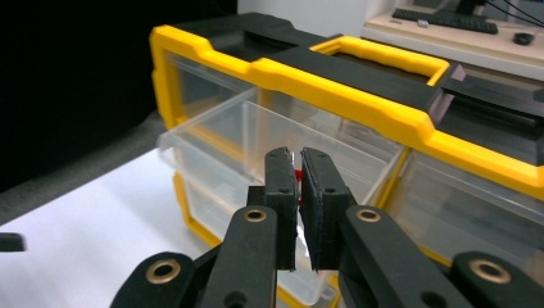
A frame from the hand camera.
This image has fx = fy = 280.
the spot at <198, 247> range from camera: 438 millimeters.
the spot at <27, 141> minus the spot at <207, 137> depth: 946 millimeters.
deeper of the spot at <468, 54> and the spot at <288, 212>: The spot at <468, 54>.
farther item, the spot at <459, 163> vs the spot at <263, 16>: The spot at <263, 16>.
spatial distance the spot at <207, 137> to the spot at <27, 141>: 1352 millimeters.
